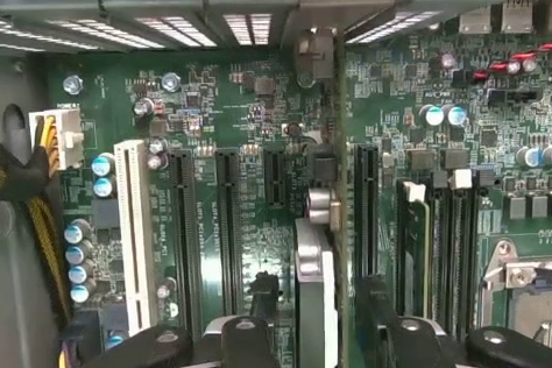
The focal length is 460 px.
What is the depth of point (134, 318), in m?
0.20
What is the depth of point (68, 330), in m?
0.20
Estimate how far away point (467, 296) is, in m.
0.22
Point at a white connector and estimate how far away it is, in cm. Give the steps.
Location: (68, 126)
Edges: (53, 109), (61, 170)
Apparent size = √((61 − 53)² + (170 − 109)²) = 62 px
Real size ≈ 2.4 cm
Distance = focal length × real size ÷ apparent size = 460 × 2.4 ÷ 62 = 17.8 cm
